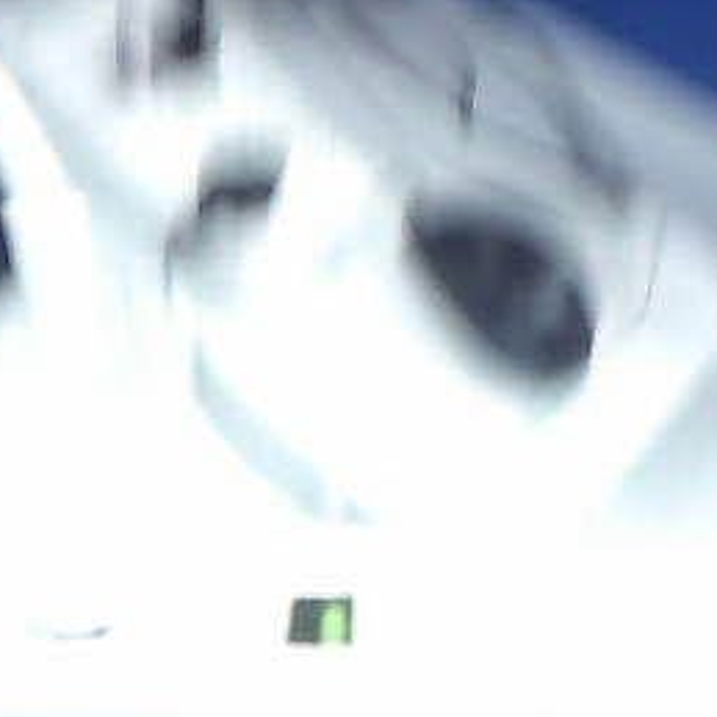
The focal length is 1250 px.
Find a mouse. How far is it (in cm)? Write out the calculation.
Position in the image: (499, 275)
Edge pixels: (434, 206), (582, 363)
Apparent size = √((582 − 434)² + (363 − 206)²) = 216 px
True size ≈ 9.8 cm
Distance from the camera = focal length × true size ÷ apparent size = 1250 × 9.8 ÷ 216 = 56.7 cm
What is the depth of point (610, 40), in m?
0.776
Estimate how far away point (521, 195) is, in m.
0.621
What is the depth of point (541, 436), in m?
0.526
